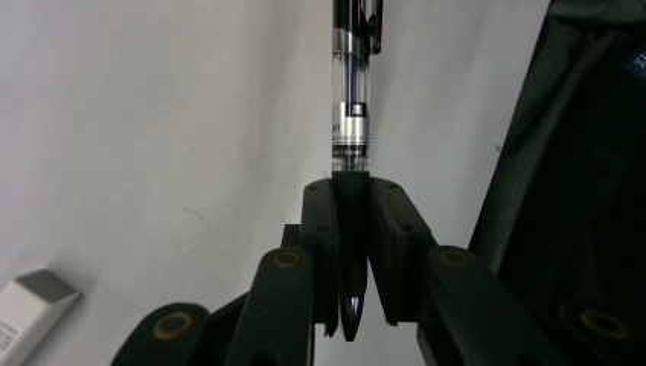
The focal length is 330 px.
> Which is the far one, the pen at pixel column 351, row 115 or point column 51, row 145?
point column 51, row 145
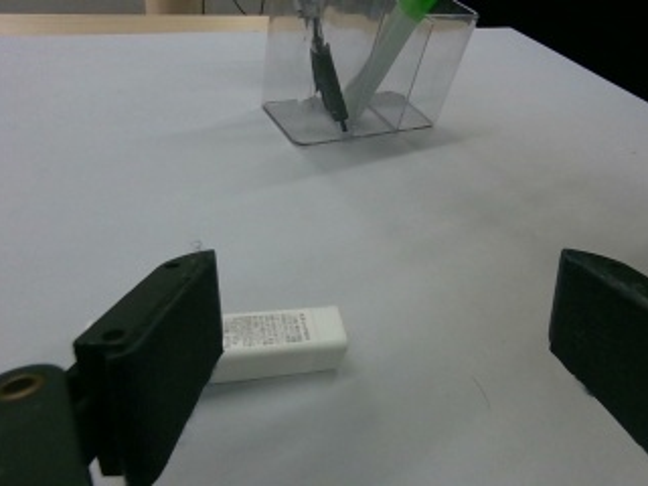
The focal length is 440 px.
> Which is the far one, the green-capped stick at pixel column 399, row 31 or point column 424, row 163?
point column 424, row 163
